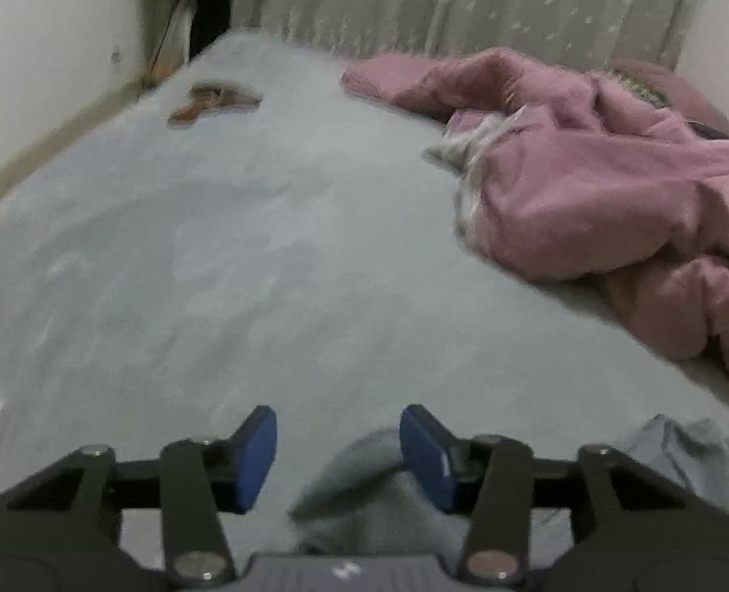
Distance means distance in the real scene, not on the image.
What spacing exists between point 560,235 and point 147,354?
0.416 metres

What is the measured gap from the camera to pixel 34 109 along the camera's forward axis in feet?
4.100

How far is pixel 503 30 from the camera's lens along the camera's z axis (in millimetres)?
2145

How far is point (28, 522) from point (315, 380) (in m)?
0.278

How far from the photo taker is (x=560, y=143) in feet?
1.860

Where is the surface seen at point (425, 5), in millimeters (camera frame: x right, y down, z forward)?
(309, -1406, 2092)

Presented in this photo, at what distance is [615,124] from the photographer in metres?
0.687

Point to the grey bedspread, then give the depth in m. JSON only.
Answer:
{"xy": [203, 275], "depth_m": 0.389}

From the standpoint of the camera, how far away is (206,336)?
0.336 metres

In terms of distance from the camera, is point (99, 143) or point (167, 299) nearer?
point (167, 299)

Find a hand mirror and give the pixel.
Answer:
(216, 101)

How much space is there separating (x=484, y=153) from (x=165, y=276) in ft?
1.435

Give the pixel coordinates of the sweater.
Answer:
[354,500]

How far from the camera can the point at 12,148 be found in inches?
46.72

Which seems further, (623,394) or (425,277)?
(425,277)

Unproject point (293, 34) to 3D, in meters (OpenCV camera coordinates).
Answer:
(-0.335, -1.269, 2.141)

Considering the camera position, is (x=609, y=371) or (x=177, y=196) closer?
(x=609, y=371)

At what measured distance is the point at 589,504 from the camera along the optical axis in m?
0.074

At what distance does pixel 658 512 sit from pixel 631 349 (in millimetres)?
474

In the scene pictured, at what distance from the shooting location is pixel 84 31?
1.428 m
